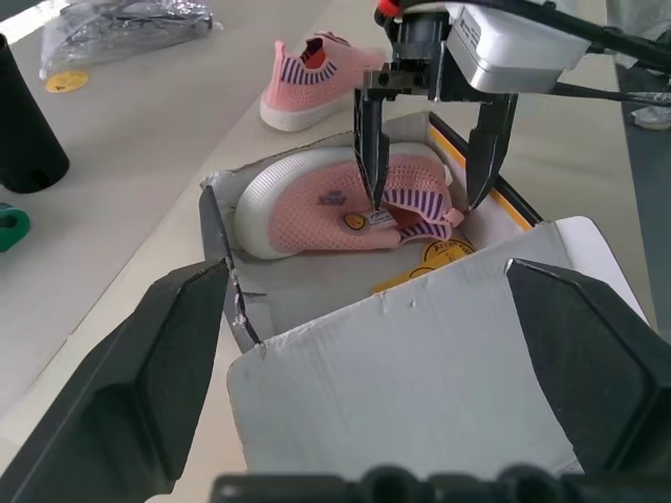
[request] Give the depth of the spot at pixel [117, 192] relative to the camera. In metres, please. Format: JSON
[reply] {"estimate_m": 0.357}
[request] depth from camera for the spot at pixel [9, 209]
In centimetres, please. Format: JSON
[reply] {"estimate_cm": 31.8}
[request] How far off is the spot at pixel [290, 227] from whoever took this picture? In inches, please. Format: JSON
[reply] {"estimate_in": 11.0}
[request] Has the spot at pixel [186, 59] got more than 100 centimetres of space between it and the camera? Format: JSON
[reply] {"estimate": false}
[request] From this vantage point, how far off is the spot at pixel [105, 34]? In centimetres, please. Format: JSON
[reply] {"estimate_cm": 46.6}
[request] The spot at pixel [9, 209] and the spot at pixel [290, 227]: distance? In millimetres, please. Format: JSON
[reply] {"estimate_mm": 229}
